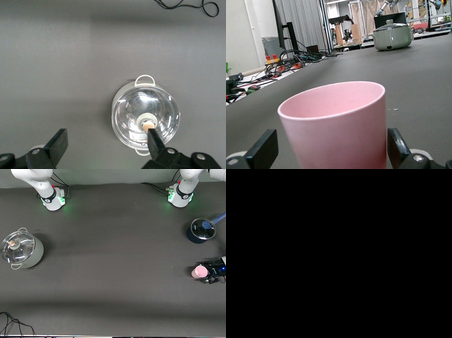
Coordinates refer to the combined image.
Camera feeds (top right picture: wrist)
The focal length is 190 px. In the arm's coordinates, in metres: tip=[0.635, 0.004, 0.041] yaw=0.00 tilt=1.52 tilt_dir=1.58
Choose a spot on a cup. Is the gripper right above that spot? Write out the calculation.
Cup: at (337, 133)
Spot straight below the gripper: (333, 142)
Gap right in the image ~ 0.012 m
Gap up in the image ~ -0.057 m, after correcting for the viewing angle (in raw pixels, the point is above the landing spot)
Image right, in the arm's axes = (cos(yaw), sin(yaw)) = (cos(0.00), sin(0.00)) = (1.000, 0.000)
Image up, in the arm's axes = (-sin(yaw), cos(yaw)) = (0.000, 1.000)
Move = gap right * image right + gap up * image up = 0.012 * (1.000, 0.000) + (-0.057) * (0.000, 1.000) = (0.012, -0.057) m
Goal = tip + move = (0.635, 0.004) + (0.012, -0.057) = (0.647, -0.053) m
Length of the move = sqrt(0.012**2 + (-0.057)**2) = 0.058 m
Lined up (within 0.02 m)? 0.058 >= 0.02, so no
